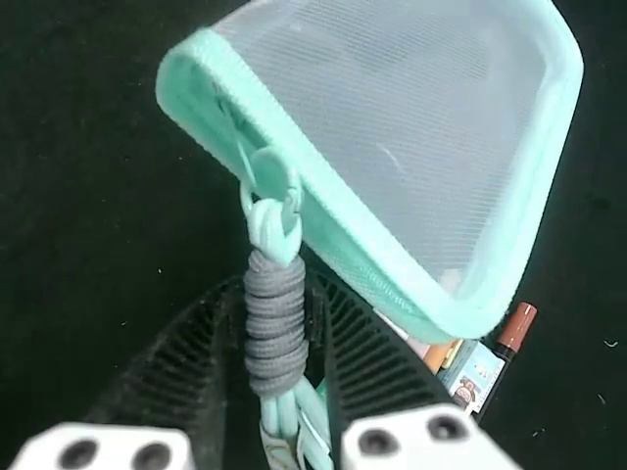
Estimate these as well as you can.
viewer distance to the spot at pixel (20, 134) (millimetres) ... 187
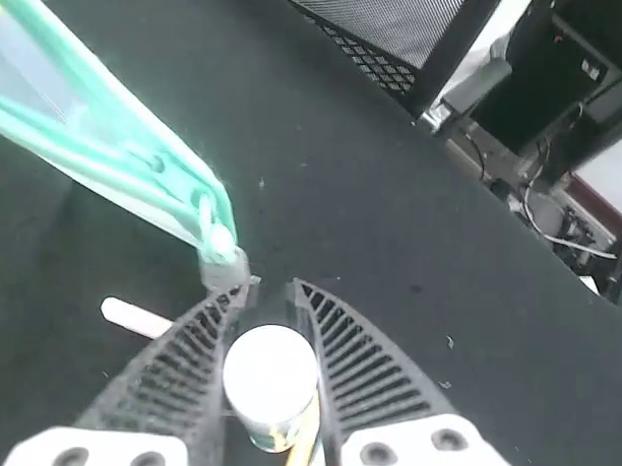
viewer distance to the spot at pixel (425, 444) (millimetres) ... 76
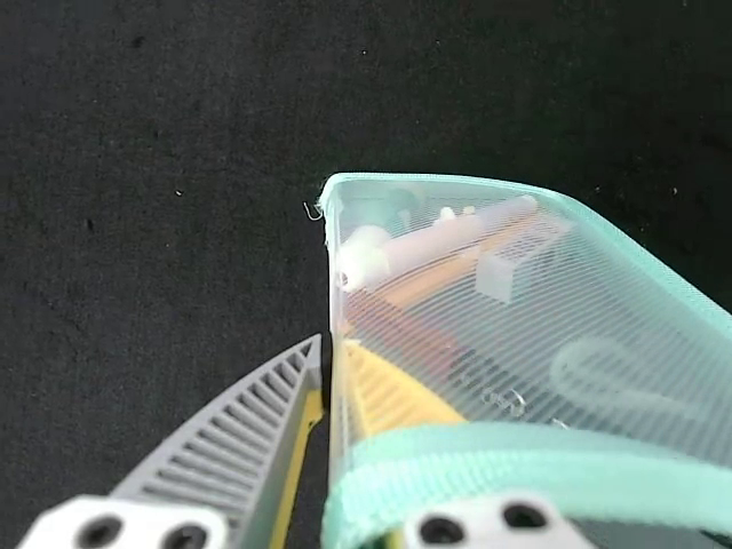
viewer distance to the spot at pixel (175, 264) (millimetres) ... 242
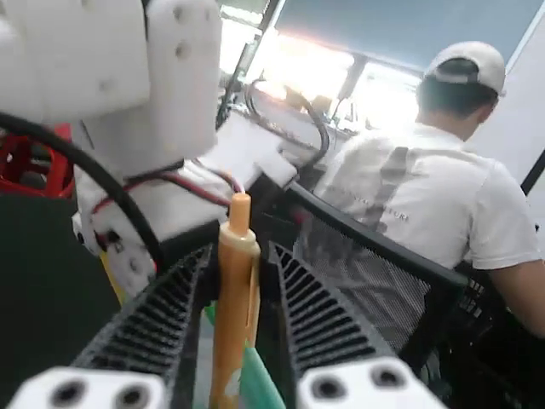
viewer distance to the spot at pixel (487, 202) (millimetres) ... 678
